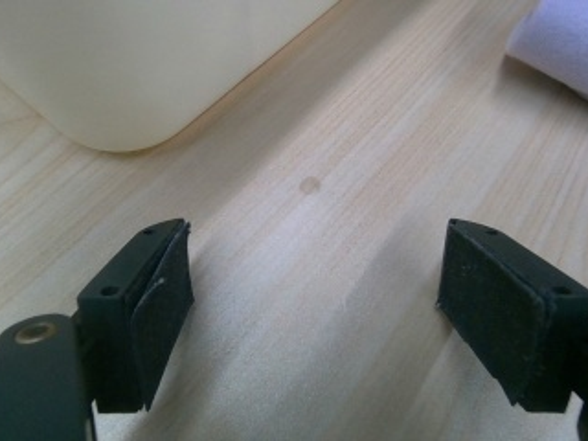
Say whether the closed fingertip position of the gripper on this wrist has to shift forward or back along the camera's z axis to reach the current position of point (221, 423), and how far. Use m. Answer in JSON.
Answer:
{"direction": "back", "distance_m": 0.022}

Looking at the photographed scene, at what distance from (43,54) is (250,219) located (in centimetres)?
6.6

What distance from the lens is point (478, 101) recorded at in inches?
5.62

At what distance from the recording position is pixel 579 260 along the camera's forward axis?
4.58 inches

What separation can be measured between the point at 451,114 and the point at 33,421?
14.0 centimetres

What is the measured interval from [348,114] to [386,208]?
37 millimetres

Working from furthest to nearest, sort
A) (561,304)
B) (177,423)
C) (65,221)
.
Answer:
(65,221) > (177,423) > (561,304)

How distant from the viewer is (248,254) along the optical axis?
0.112 meters

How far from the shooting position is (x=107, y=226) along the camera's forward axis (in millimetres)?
113

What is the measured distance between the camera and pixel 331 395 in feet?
0.316

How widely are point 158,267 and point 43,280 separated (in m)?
0.056

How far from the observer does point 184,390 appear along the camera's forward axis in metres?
0.095

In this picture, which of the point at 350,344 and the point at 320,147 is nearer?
the point at 350,344

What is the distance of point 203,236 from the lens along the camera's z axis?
11.4cm

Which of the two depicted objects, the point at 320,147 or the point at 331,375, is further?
the point at 320,147

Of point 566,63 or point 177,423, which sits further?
point 566,63

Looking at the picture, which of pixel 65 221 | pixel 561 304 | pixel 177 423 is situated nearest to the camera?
pixel 561 304

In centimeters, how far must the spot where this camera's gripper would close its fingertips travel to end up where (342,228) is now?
1.1

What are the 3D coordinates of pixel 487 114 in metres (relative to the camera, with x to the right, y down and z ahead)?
(0.067, -0.037, 0.140)

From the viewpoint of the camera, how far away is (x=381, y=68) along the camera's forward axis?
14.8cm

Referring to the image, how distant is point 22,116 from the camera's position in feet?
0.422

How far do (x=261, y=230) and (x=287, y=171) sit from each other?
0.022 metres

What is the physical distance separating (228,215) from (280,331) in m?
0.037

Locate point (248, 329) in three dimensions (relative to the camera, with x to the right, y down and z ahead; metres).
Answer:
(-0.012, 0.028, 0.102)

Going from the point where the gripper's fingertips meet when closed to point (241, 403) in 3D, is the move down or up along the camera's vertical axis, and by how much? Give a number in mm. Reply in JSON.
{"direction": "down", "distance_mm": 36}

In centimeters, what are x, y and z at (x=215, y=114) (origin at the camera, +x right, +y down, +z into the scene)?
(-2.6, -3.6, 13.4)

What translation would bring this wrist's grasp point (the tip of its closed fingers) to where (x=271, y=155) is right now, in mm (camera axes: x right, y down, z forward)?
(-12, -28, 14)
